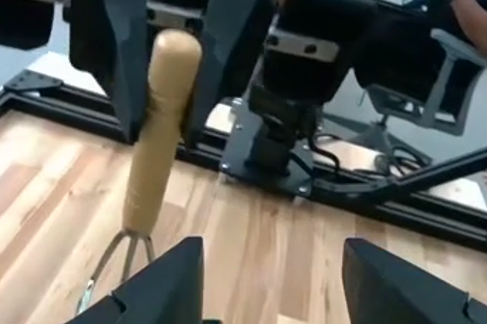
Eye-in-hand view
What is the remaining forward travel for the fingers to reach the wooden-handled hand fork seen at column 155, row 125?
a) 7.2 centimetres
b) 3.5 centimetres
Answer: a
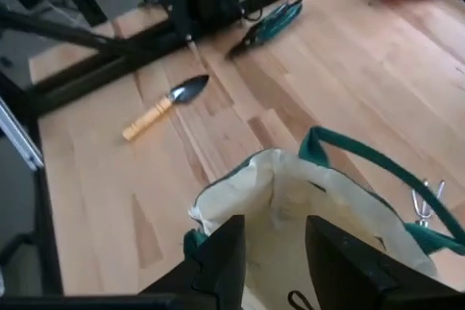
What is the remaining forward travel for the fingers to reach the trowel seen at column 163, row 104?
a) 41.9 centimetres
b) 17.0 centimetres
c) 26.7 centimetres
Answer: a
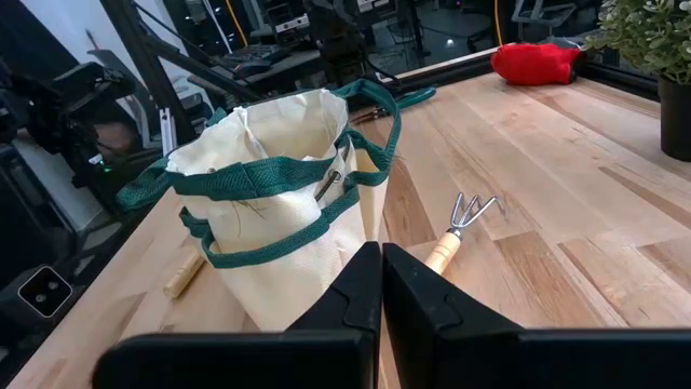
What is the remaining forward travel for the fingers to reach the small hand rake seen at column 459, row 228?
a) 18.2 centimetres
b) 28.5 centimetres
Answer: a
